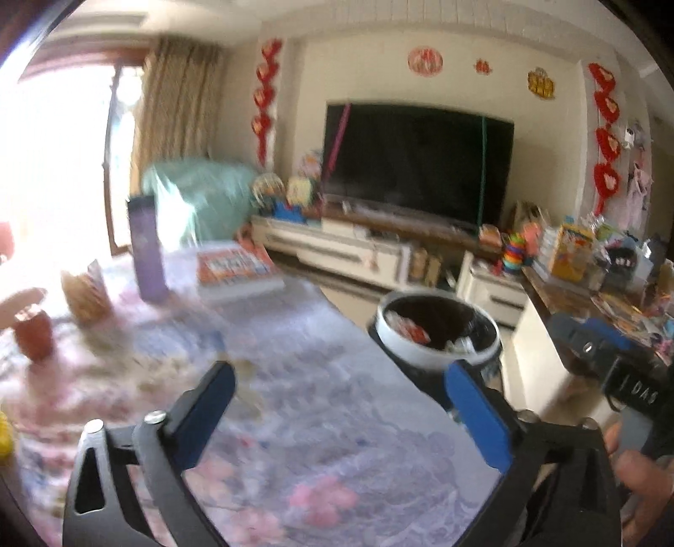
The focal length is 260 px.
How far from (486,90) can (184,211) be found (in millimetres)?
2073

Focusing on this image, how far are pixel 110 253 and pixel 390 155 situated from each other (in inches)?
92.49

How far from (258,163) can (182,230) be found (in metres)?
0.820

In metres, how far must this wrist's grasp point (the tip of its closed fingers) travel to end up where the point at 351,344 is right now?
0.265

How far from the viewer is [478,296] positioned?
4.233ft

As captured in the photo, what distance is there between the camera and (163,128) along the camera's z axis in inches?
61.99

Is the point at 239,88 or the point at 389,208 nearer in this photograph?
the point at 389,208

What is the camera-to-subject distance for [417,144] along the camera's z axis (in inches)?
50.88

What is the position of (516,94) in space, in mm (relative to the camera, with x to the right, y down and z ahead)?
(1053, -1149, 968)

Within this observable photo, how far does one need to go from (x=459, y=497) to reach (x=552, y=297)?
85.7 cm

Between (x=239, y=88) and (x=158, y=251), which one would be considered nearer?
(x=158, y=251)

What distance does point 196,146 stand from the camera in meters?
1.933

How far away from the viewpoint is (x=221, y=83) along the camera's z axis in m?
1.819

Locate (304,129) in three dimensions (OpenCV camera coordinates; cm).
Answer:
(-24.6, -120.0, 173.7)

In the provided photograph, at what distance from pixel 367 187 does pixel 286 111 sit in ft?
3.142

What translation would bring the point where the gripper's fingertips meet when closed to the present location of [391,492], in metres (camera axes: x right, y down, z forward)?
(0.052, 0.157, 0.065)

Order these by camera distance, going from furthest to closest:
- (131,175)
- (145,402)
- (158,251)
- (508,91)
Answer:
(131,175)
(508,91)
(158,251)
(145,402)

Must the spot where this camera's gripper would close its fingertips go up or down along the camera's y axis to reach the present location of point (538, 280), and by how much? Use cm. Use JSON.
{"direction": "up", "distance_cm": 7.3}

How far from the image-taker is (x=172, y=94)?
1.471m

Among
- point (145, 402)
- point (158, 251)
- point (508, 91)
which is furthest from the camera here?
point (508, 91)

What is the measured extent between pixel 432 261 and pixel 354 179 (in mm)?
687

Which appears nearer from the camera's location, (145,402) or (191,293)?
(145,402)

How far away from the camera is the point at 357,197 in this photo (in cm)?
159.2

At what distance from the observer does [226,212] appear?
1.644 meters

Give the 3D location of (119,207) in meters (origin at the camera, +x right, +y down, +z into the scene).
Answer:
(-1.856, -0.697, 1.614)

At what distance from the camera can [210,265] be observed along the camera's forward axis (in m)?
0.545

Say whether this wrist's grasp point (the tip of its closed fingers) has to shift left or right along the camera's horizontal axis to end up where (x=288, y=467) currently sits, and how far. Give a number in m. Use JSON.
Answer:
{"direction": "left", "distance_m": 0.048}
